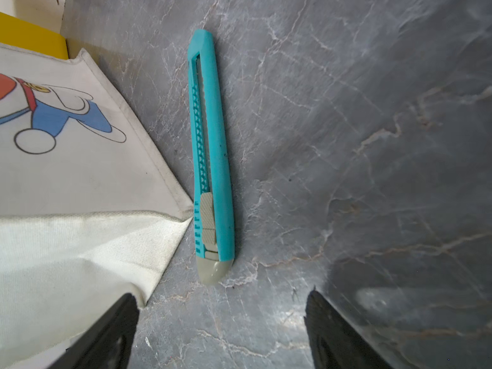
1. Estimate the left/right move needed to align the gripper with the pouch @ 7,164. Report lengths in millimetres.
122 millimetres left
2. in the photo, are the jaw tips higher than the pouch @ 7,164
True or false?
false
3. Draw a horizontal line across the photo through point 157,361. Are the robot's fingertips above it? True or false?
true
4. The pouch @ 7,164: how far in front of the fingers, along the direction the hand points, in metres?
0.052 metres
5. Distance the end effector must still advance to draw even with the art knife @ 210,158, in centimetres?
6.6 centimetres
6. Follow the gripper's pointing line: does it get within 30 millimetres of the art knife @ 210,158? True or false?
false
